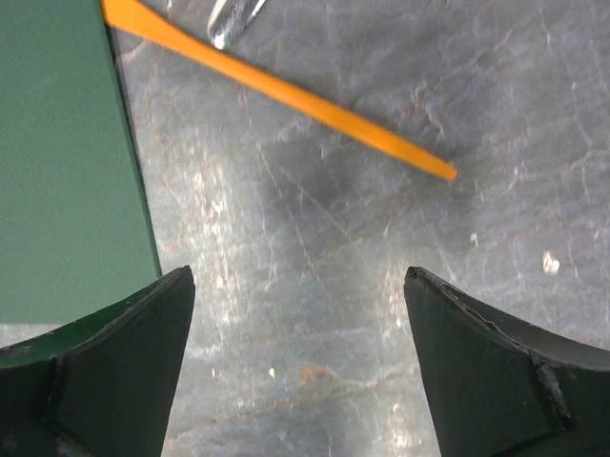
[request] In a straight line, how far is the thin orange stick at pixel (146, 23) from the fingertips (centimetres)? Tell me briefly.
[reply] The distance from the fingertips to the thin orange stick at pixel (146, 23) is 12.0cm.
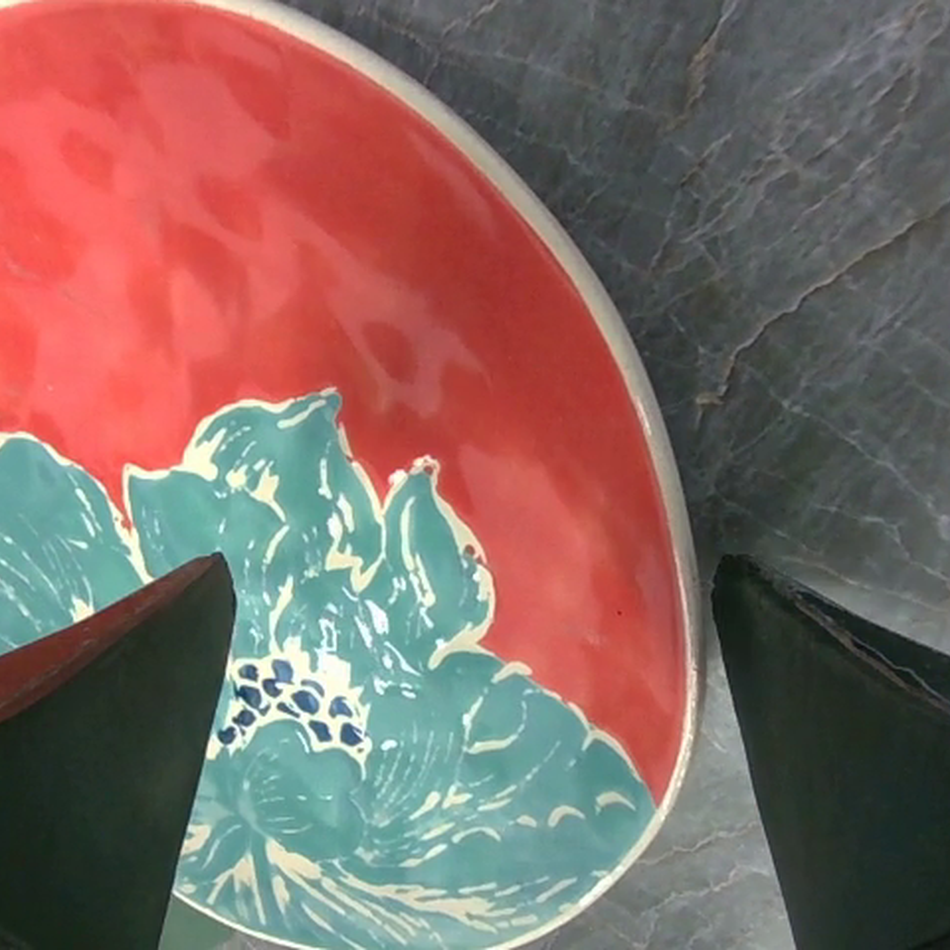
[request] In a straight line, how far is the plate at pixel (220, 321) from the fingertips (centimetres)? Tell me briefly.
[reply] The distance from the fingertips to the plate at pixel (220, 321) is 7.2cm.
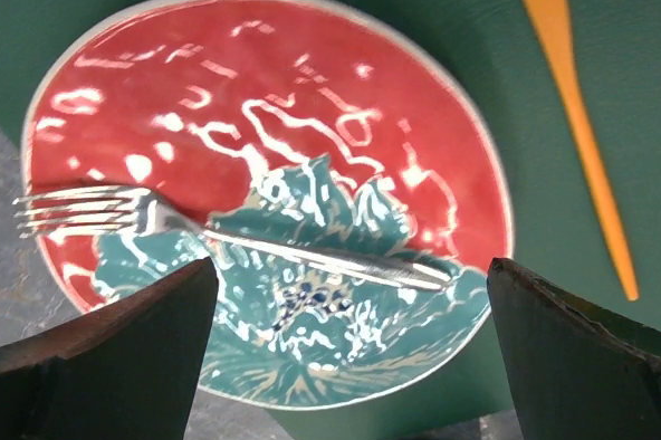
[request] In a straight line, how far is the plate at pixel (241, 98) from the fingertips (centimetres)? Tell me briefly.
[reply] The distance from the fingertips to the plate at pixel (241, 98) is 8.9cm.
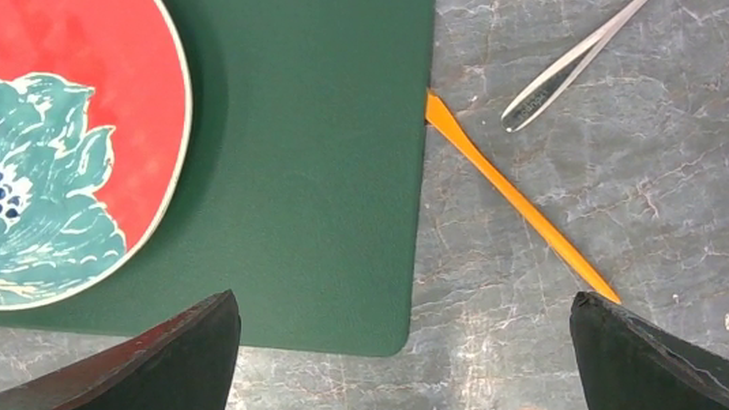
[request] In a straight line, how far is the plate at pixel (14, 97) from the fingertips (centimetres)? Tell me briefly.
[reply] The distance from the fingertips to the plate at pixel (14, 97) is 29.9cm.
